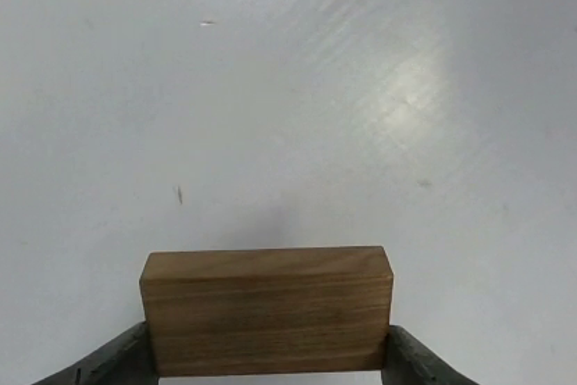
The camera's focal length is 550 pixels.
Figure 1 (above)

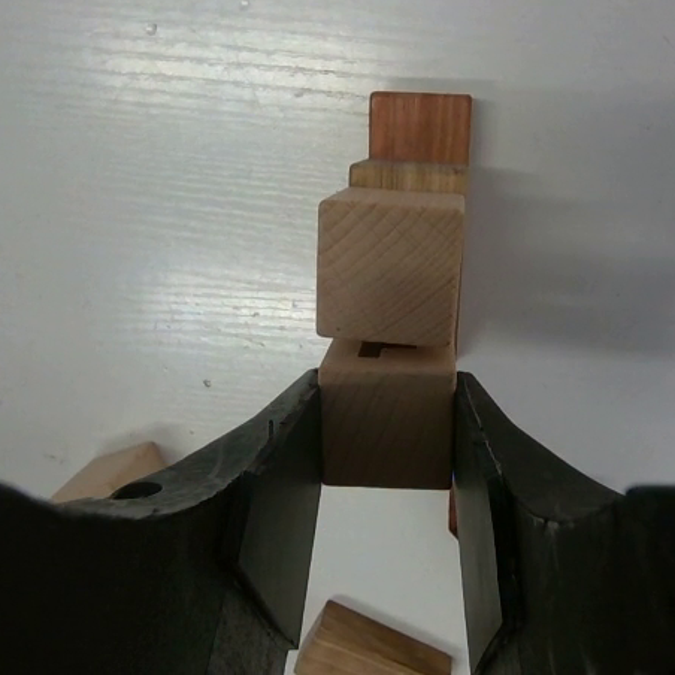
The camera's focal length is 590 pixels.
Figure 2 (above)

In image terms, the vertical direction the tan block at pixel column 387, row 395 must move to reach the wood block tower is up.
